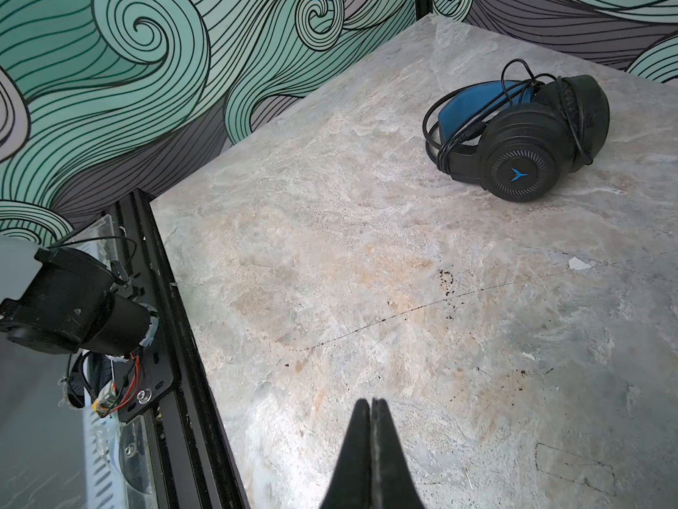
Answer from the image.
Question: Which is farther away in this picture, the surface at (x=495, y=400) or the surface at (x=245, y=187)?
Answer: the surface at (x=245, y=187)

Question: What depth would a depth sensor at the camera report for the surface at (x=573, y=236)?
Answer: 298 mm

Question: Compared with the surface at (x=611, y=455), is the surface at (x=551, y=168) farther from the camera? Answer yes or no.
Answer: yes

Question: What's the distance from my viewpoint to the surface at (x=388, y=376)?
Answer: 294 mm

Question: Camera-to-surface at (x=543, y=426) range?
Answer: 233 mm

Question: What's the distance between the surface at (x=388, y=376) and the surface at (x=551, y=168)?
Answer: 265 mm

